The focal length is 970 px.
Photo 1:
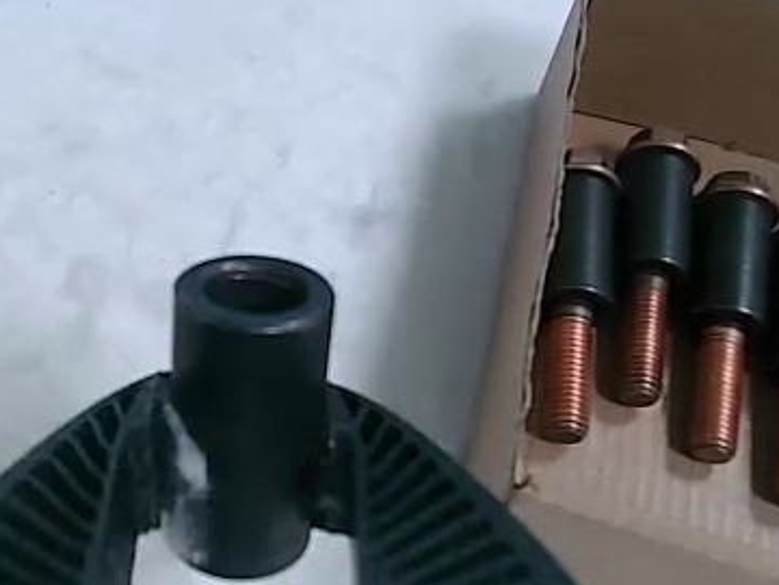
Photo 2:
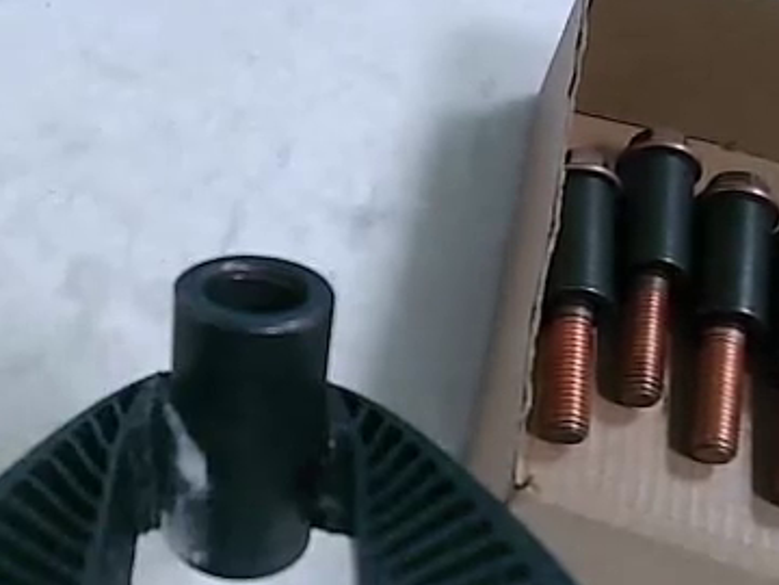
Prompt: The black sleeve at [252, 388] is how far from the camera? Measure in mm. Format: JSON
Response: {"answer_mm": 117}

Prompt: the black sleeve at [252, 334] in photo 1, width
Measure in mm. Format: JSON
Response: {"answer_mm": 21}

